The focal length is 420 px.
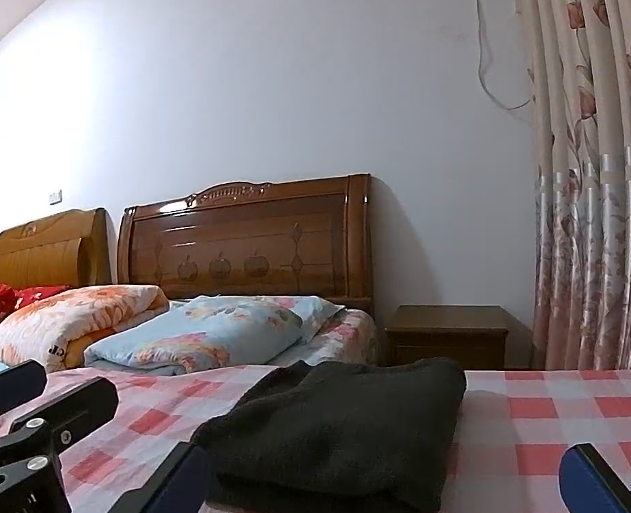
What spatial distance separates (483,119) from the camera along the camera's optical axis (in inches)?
67.92

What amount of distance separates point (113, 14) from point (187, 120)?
49.33 inches

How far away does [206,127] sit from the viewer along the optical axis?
7.250 ft

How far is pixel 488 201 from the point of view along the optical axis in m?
1.755

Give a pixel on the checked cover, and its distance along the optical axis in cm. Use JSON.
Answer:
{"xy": [627, 426], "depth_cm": 33.5}

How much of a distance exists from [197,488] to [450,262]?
6.135 feet

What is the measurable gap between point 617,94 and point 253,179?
1.733 metres

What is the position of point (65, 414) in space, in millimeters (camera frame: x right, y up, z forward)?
(-95, -53, 128)

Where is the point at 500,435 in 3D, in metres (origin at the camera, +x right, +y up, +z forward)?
(0.188, -0.183, 0.375)

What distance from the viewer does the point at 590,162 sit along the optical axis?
2.976ft

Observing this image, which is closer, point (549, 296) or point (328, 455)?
point (328, 455)

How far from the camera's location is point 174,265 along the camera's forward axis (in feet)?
7.283

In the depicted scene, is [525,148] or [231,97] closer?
[525,148]

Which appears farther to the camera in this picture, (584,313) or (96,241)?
(96,241)

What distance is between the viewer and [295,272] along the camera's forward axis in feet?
6.505

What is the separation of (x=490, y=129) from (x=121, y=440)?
181.3 centimetres

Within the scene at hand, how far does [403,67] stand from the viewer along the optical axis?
1831mm

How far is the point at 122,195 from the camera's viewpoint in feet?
8.089
